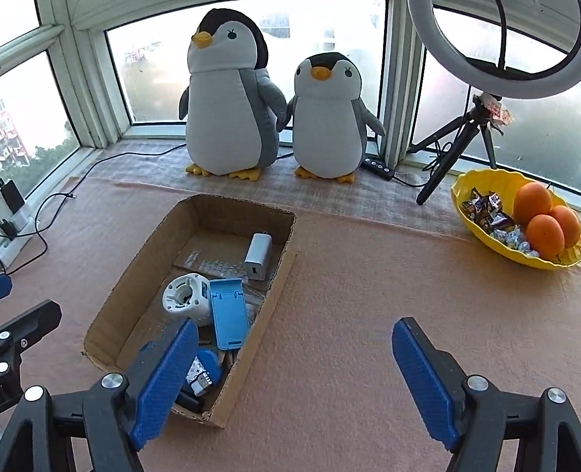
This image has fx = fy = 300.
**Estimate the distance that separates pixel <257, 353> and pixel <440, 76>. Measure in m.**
0.52m

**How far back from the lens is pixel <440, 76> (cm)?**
43cm

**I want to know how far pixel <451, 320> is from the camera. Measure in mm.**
325mm

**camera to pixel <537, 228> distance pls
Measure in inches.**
14in

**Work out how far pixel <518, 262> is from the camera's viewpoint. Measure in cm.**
34cm

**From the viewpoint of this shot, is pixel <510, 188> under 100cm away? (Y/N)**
Y

